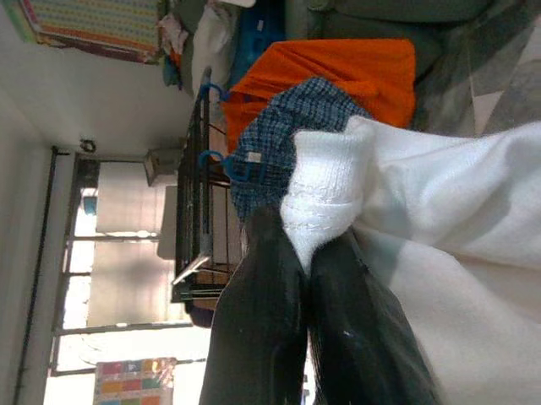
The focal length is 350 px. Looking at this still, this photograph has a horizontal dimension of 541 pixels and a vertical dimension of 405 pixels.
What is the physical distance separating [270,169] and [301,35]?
1.433 feet

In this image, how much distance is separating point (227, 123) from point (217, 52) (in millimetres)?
385

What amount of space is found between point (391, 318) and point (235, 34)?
4.373ft

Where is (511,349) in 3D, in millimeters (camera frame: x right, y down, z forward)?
(61, 38, 87)

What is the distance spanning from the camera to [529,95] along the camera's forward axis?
0.851 m

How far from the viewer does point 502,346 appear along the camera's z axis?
0.286ft

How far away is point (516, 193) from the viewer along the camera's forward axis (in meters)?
0.086

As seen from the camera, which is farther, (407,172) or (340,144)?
(407,172)

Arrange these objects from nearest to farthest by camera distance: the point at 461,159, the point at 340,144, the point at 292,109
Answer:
1. the point at 340,144
2. the point at 461,159
3. the point at 292,109

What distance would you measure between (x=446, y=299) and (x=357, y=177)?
45mm

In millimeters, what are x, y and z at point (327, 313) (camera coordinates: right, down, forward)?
(10, 20, 61)

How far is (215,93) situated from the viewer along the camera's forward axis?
0.996m

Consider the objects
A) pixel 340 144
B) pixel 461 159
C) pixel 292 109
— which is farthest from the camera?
pixel 292 109

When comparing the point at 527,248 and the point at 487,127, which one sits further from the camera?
the point at 487,127

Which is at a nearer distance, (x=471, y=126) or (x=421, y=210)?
(x=421, y=210)

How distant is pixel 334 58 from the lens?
0.907 m

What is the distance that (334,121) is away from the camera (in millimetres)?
862

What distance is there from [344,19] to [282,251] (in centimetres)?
103.3

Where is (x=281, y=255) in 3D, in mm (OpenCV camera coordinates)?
(2, 10, 66)

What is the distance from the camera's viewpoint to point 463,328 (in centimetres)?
8.8

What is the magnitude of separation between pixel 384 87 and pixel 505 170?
954mm

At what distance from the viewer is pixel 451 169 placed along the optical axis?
0.298ft

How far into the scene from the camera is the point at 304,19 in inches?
37.92
